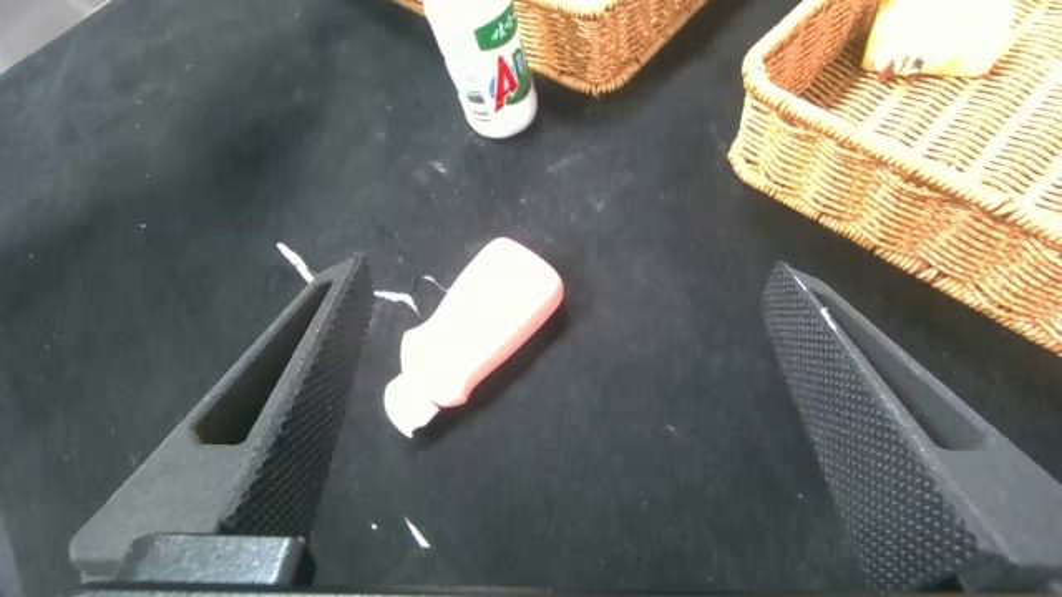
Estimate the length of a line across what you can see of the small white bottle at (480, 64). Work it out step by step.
Actual span ~ 4.7 cm
Opposite edges: (449, 73), (523, 54)
Span in pixels = sqrt((523 - 449)**2 + (73 - 54)**2) = 76 px
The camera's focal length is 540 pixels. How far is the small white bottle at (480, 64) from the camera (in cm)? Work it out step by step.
Depth = focal length * actual span / span in pixels = 540 * 4.7 / 76 = 33.4 cm
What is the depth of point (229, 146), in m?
0.438
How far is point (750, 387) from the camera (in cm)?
26.6
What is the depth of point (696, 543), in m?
0.242
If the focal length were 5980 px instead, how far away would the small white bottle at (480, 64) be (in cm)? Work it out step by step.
Depth = focal length * actual span / span in pixels = 5980 * 4.7 / 76 = 369.8 cm
